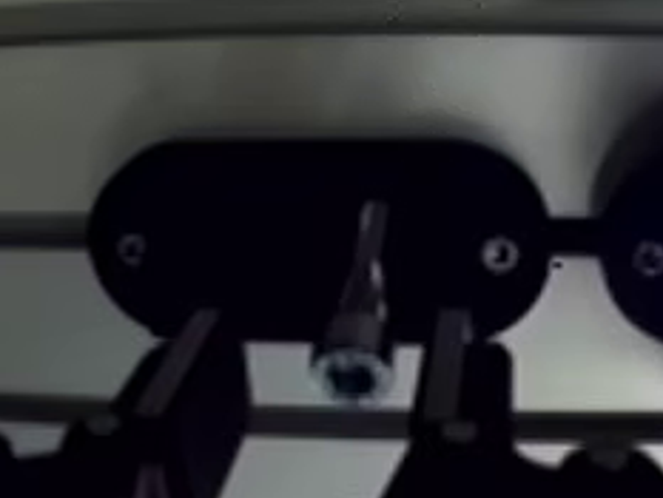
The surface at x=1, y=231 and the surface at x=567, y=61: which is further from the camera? the surface at x=1, y=231
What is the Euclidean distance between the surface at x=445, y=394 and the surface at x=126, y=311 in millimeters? about 117 millimeters
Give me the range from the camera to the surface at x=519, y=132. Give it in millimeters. about 231 millimeters
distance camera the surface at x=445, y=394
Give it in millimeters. about 150 millimeters
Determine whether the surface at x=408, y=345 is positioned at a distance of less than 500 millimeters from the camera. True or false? true
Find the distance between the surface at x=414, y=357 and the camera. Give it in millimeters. about 259 millimeters
